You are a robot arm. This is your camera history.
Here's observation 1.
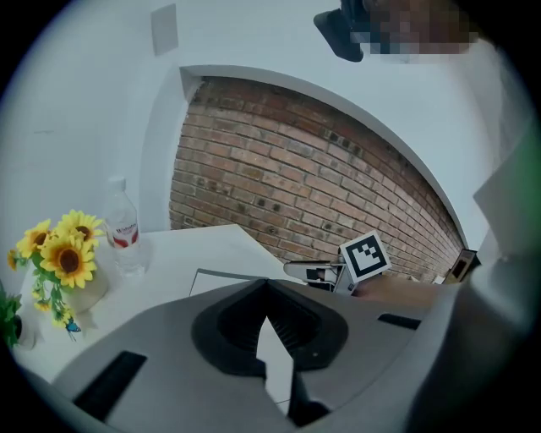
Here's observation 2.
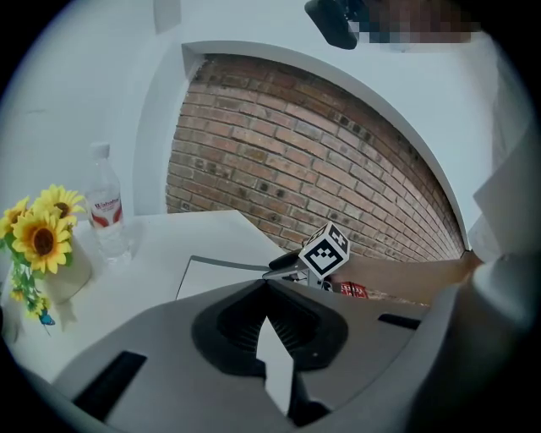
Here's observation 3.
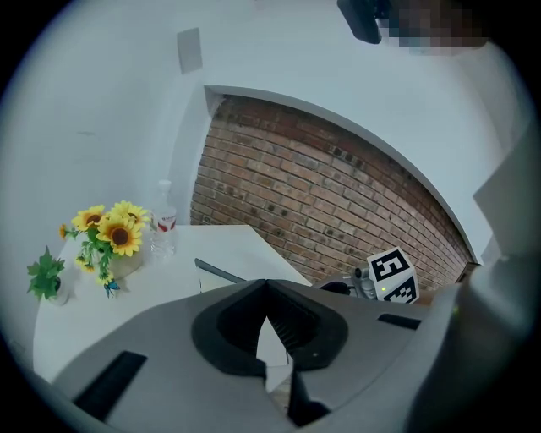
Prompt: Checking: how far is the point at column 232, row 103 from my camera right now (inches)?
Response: 22.7 in.

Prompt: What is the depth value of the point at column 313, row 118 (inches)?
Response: 21.6 in.

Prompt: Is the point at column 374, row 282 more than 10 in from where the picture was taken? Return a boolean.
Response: False

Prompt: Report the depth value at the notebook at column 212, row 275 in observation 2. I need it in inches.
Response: 10.1 in.

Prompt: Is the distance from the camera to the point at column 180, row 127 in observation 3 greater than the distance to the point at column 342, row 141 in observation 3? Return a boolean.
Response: False

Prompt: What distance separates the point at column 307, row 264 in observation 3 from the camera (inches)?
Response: 30.1 in.

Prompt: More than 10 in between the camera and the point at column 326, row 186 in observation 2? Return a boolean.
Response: True

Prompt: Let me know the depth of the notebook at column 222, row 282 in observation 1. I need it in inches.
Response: 12.1 in.

